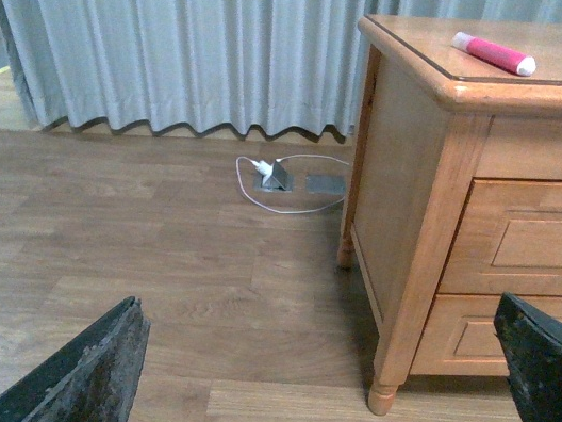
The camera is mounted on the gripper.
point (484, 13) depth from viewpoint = 128.5 centimetres
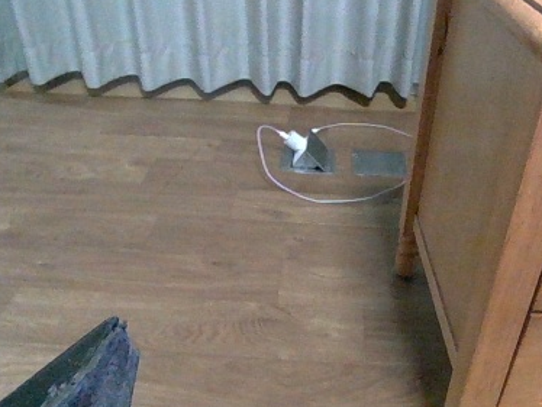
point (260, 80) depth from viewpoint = 163.2 centimetres
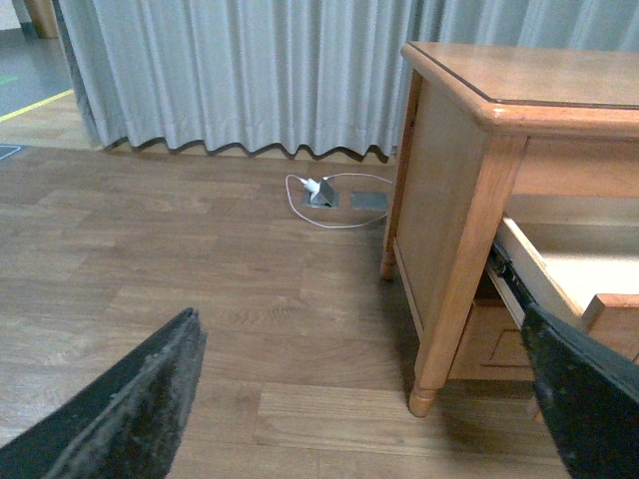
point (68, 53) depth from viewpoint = 139.2 centimetres
